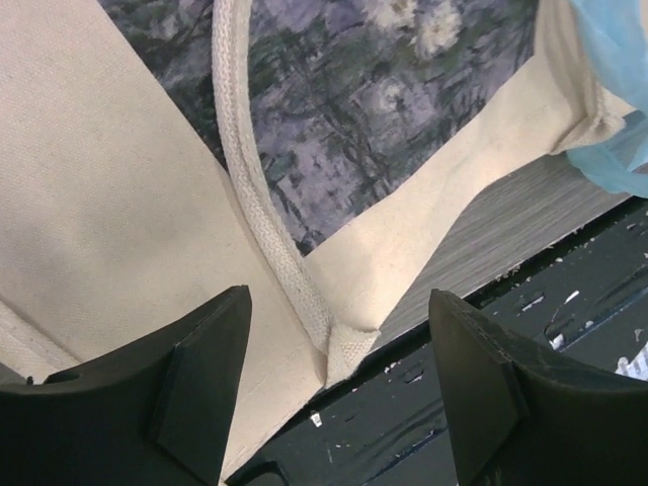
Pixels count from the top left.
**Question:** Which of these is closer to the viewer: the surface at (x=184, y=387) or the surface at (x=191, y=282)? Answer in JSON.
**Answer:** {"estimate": "surface at (x=184, y=387)"}

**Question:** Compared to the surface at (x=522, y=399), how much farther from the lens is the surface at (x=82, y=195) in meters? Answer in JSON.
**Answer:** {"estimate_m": 0.074}

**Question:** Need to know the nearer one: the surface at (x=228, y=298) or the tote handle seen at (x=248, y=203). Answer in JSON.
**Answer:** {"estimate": "surface at (x=228, y=298)"}

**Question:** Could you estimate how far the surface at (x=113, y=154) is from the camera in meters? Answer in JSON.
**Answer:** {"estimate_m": 0.146}

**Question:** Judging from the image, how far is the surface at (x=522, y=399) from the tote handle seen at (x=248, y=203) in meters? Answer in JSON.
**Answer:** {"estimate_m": 0.121}

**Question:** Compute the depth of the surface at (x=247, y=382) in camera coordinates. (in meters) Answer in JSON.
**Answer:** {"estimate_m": 0.187}

